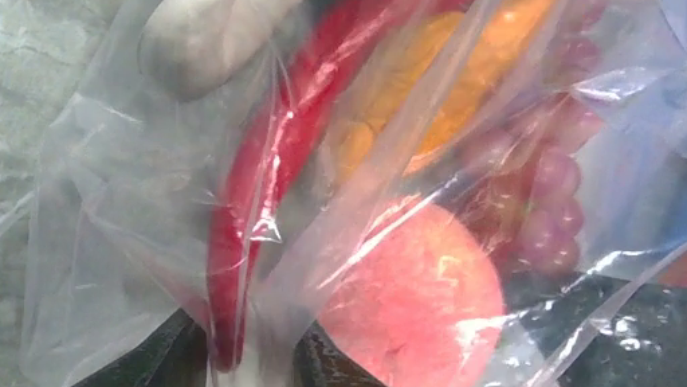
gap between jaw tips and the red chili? 88 millimetres
